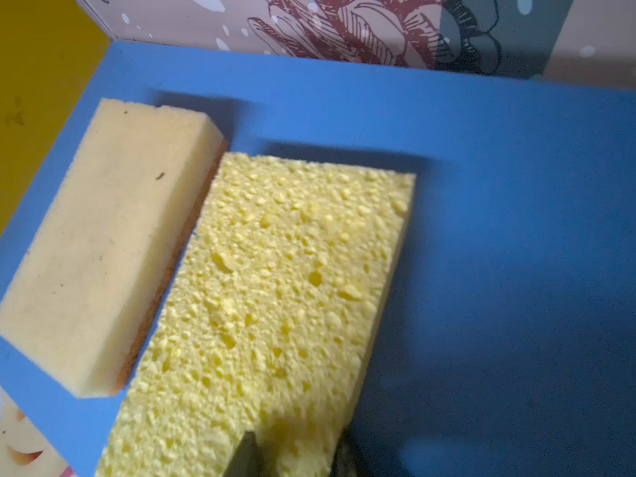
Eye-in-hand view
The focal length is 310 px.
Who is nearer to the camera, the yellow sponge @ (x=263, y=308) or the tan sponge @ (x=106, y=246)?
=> the yellow sponge
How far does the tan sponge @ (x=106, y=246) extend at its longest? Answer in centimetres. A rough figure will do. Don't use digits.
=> twelve centimetres
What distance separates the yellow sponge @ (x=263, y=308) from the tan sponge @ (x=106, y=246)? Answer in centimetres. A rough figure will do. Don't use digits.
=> eight centimetres
